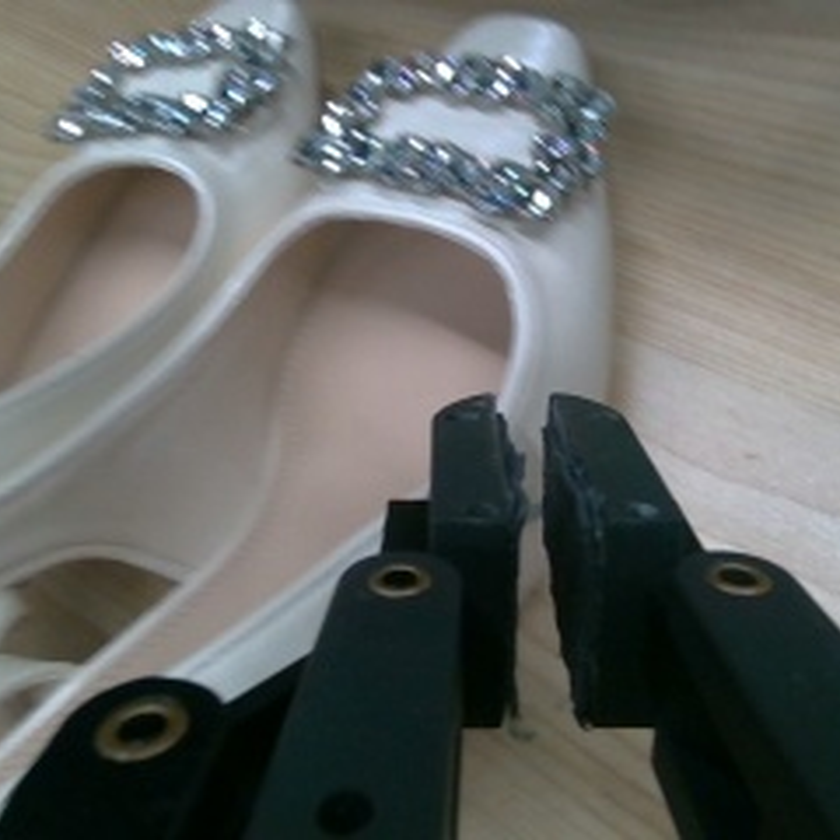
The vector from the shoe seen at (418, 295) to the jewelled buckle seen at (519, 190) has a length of 55 millimetres.
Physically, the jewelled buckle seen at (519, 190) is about 54 millimetres in length.
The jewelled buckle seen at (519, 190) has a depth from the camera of 132 millimetres.
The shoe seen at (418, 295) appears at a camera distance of 183 millimetres.
